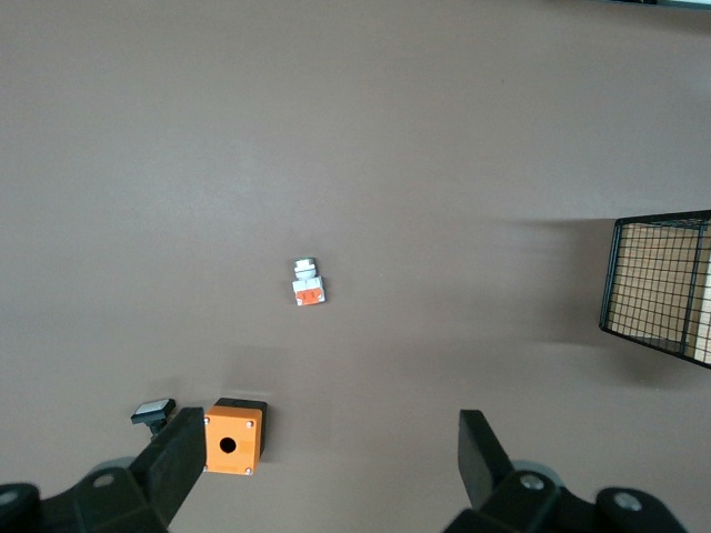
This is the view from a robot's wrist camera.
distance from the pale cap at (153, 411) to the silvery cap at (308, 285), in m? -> 0.280 m
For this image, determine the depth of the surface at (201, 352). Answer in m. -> 0.616 m
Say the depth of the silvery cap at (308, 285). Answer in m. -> 0.579 m
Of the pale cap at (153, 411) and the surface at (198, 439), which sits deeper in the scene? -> the pale cap at (153, 411)
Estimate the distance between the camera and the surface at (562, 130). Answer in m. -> 0.587 m
